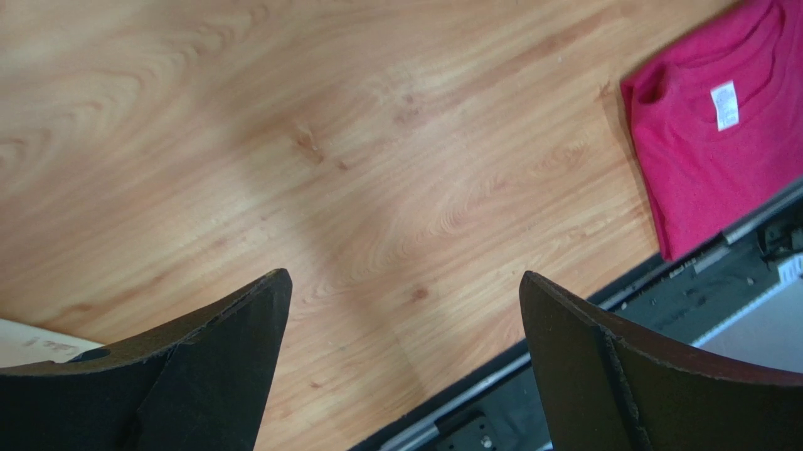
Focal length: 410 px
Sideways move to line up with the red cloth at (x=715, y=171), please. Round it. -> Right 33 cm.
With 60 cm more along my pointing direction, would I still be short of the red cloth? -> Nope.
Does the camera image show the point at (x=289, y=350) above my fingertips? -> Nope.
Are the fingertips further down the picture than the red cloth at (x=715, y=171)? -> Yep.
